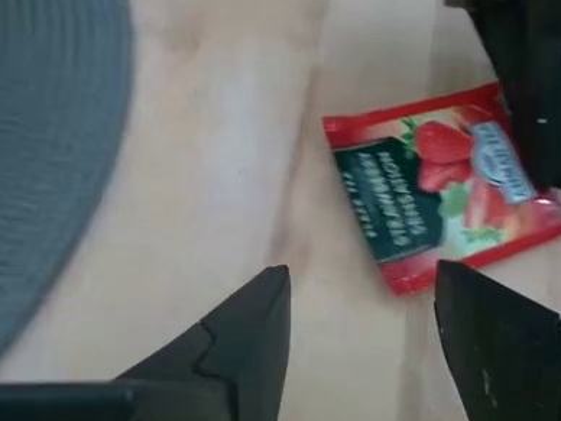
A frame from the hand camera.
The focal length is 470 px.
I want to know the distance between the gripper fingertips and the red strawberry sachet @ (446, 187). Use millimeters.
roughly 67 mm
